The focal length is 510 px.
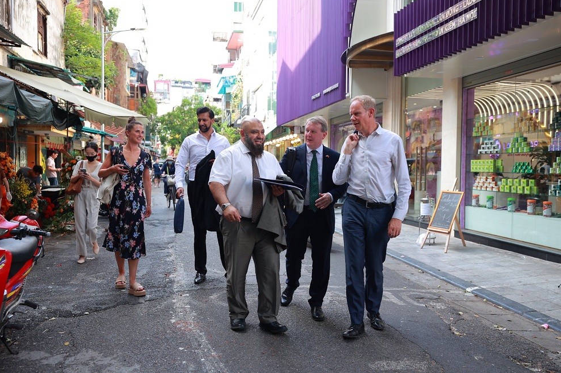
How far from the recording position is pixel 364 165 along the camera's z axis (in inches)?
177

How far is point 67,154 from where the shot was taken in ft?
40.4

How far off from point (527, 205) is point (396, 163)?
572 centimetres

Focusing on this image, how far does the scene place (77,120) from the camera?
11.9 meters

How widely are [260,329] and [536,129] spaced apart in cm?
688

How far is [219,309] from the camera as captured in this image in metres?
5.06

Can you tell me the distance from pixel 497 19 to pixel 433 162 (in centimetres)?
544

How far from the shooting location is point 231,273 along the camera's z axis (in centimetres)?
449

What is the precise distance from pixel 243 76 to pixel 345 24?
106 feet

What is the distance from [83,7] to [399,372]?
34174 millimetres

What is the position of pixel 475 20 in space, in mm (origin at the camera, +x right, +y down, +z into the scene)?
(3142, -2689, 8148)

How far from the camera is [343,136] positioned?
1934cm

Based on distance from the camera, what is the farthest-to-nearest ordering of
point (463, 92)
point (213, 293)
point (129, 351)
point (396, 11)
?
point (396, 11)
point (463, 92)
point (213, 293)
point (129, 351)

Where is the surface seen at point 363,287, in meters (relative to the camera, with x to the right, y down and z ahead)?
(0.74, 0.89, 4.47)

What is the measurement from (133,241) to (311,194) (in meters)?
2.09

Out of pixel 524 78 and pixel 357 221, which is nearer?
pixel 357 221

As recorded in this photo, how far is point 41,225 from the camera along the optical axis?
1073 cm

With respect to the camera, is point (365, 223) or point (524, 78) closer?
point (365, 223)

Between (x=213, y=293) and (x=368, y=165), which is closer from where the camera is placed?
(x=368, y=165)

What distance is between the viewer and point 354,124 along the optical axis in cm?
454

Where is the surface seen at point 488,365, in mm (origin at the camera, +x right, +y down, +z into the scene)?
(1578, 1365, 3812)

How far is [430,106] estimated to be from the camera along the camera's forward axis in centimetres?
1276

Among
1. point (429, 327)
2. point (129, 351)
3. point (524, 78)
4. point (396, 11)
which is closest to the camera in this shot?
point (129, 351)
